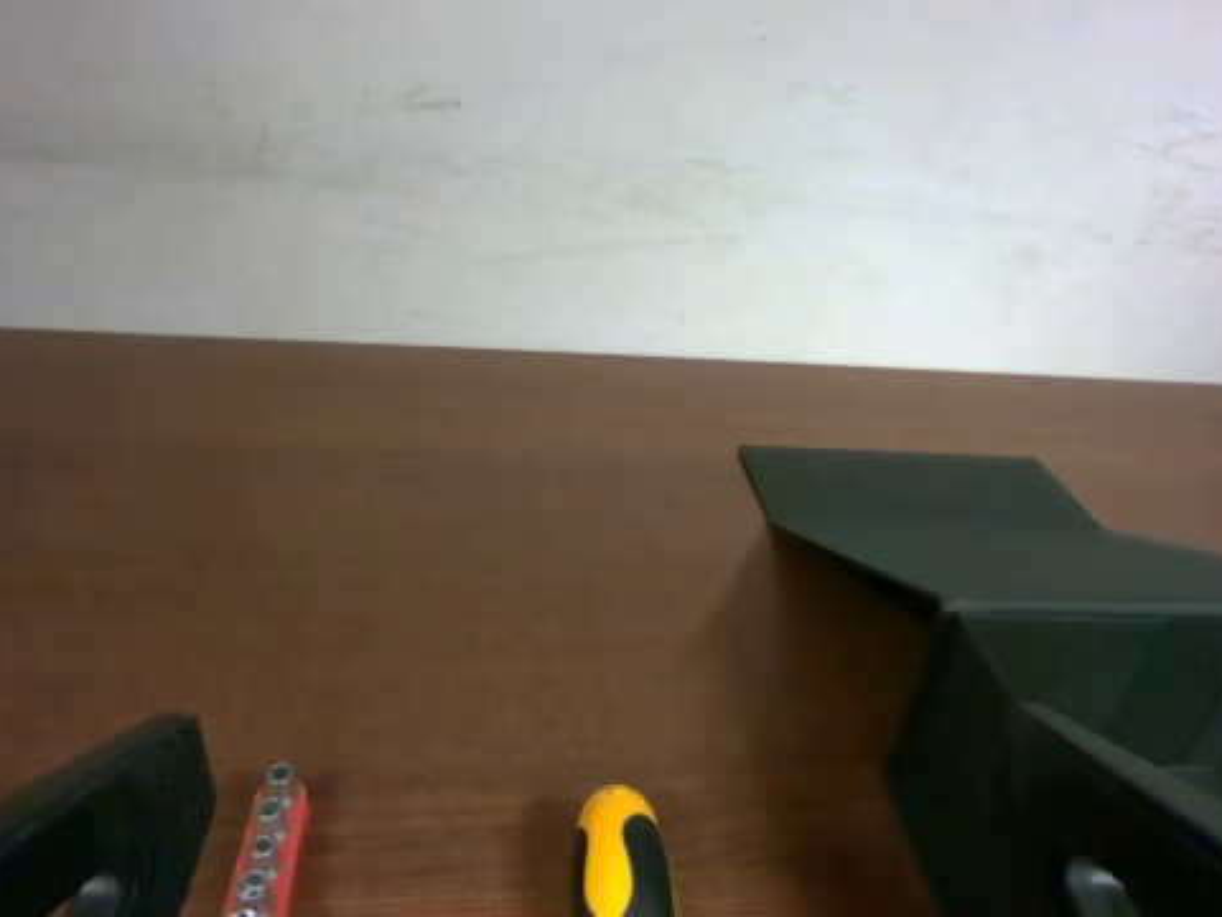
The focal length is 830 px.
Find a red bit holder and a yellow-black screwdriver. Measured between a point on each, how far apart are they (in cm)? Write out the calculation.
Red bit holder: pixel (278, 824), depth: about 25.4 cm
Yellow-black screwdriver: pixel (622, 869), depth: about 23.5 cm
Difference in the image plane: about 10.6 cm
Depth difference = 25.4 - 23.5 = 1.9 cm
Straight-line distance = sqrt(difference in the image plane^2 + depth difference^2) = sqrt(10.6^2 + 1.9^2) = 10.8 cm
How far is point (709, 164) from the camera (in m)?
0.576
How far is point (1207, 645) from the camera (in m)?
0.290
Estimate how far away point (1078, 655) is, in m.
0.285
